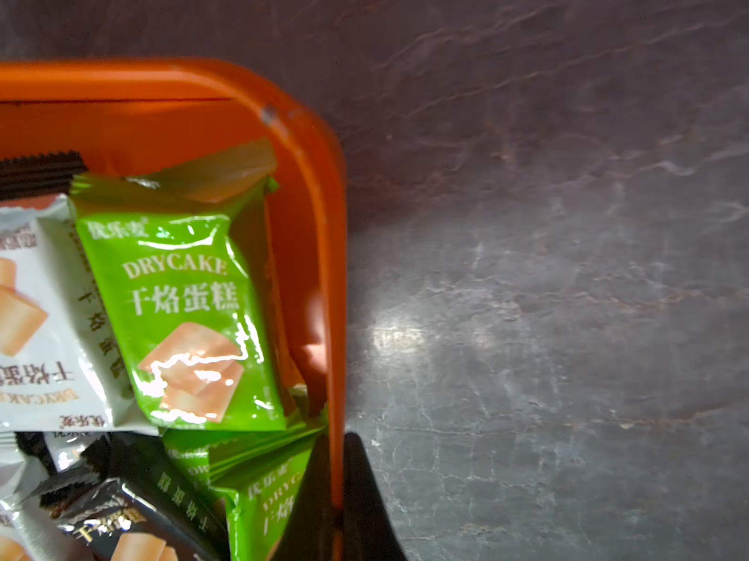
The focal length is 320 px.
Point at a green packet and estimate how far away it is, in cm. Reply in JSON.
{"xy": [176, 254], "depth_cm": 7.6}
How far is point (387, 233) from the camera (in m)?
0.15
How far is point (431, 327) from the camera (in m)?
0.16
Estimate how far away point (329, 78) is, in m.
0.13
